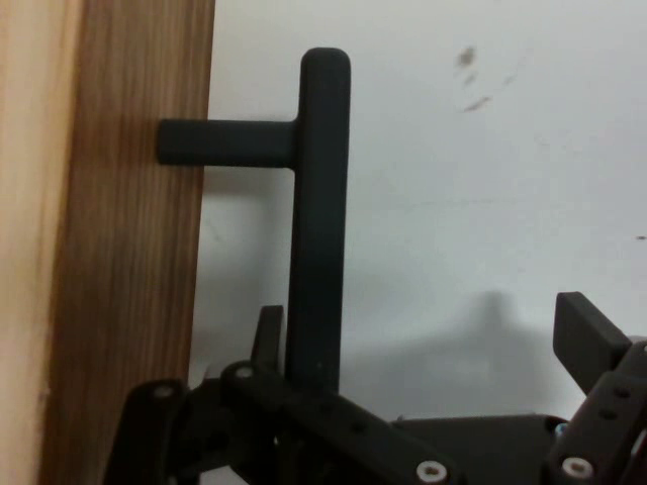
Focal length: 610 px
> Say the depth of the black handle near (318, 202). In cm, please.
16.3
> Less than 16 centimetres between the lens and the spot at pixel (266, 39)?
no
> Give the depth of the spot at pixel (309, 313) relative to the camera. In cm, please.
15.8
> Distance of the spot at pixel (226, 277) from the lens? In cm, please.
23.3
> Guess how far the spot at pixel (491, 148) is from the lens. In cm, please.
23.3
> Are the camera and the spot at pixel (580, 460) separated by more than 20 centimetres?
no
